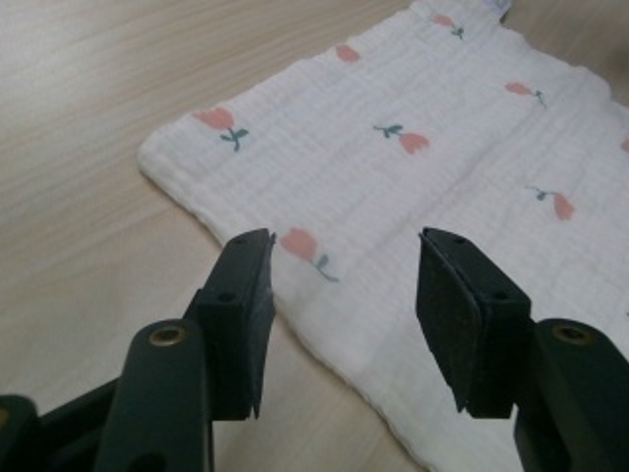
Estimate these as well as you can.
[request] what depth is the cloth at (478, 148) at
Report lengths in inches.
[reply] 9.3 in.
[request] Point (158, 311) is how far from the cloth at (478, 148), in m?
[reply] approx 0.185 m
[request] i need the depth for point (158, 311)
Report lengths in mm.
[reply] The depth is 148 mm.
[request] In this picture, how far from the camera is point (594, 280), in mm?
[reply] It's 206 mm away.
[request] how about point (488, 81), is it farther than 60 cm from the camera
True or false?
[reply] false
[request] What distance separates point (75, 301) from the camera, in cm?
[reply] It's about 14.3 cm away.
